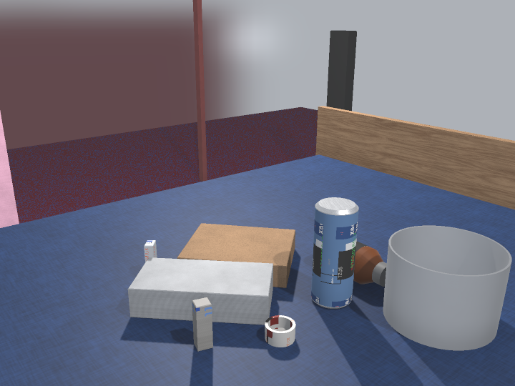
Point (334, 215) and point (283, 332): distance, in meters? 0.15 meters
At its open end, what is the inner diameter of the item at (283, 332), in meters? 0.03 meters
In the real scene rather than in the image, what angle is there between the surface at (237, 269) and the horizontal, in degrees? 0°
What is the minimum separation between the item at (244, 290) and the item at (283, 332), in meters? 0.01 meters
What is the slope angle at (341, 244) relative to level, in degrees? 90°
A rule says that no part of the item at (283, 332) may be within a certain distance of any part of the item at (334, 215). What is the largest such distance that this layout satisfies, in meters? 0.07 meters
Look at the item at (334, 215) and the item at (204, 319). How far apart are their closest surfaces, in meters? 0.15 meters
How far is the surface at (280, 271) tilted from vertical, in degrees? 0°
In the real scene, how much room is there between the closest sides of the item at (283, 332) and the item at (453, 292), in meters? 0.12 meters
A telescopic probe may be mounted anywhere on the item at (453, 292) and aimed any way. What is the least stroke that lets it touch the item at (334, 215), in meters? 0.04 meters
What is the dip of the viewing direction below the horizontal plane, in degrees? 19°
